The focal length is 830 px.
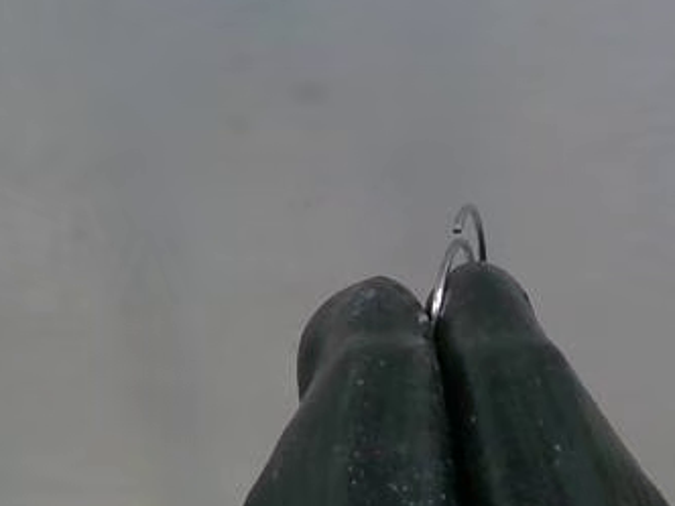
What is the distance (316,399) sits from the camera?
0.232 ft

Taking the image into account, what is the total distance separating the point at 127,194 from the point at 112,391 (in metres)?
0.240

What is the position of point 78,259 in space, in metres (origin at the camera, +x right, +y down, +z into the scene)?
(-0.263, 0.006, 0.838)

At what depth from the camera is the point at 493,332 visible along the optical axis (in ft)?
0.260

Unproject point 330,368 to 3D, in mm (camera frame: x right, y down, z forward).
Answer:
(-1, 10, 74)

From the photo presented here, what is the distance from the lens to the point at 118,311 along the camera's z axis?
857 millimetres

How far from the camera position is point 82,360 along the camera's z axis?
89.6 centimetres

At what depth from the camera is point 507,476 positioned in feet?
0.204

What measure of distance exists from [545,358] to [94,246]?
0.800m

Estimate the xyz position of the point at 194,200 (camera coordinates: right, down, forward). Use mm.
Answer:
(-138, -51, 792)

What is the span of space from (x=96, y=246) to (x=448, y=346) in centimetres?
78.9

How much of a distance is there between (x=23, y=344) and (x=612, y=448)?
2.993 ft

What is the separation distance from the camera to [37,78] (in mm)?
769

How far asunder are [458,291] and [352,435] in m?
0.034

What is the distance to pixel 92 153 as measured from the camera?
79.0 centimetres

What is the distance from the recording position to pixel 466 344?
7.8 cm

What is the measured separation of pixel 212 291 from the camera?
829 mm
